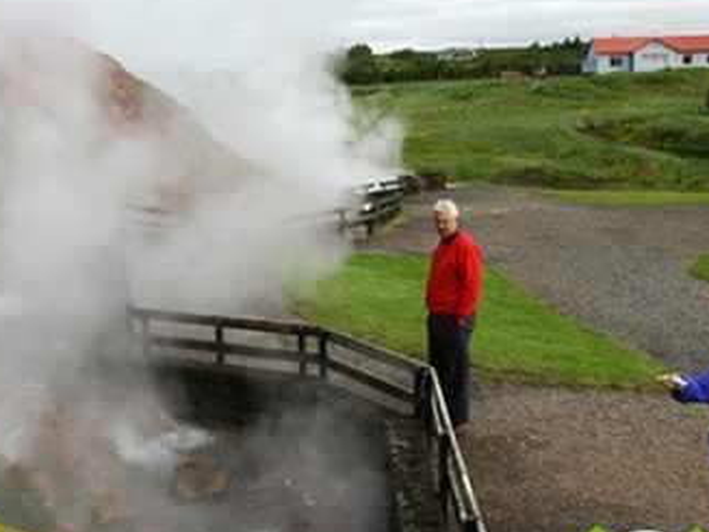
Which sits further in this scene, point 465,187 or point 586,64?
point 586,64

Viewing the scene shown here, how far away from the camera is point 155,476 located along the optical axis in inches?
421

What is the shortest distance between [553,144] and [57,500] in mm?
31594

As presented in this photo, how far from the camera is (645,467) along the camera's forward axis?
9.96 metres

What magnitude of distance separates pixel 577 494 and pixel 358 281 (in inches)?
410

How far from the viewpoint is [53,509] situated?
9.39 meters

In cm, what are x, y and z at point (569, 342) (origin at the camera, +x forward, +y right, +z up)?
(1509, 313, -112)

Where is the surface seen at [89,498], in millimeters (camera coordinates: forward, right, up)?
(9822, -2605, -2285)

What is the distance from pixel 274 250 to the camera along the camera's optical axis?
21.2 meters

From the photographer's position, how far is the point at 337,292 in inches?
715

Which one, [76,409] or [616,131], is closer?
[76,409]

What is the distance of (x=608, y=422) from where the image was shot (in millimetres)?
11434

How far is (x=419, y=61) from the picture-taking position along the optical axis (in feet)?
199

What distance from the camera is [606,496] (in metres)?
9.26

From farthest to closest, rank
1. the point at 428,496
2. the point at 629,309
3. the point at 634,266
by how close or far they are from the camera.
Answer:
the point at 634,266
the point at 629,309
the point at 428,496

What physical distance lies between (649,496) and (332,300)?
882 centimetres

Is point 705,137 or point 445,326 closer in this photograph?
point 445,326

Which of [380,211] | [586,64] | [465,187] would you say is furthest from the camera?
[586,64]

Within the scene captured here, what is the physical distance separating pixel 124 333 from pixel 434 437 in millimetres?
5178

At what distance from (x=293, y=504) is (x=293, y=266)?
1057 cm

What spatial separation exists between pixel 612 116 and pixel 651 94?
754 mm

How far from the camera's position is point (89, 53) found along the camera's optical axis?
17415 mm

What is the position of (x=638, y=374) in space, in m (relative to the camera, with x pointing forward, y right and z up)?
(13.31, 3.64, -1.40)
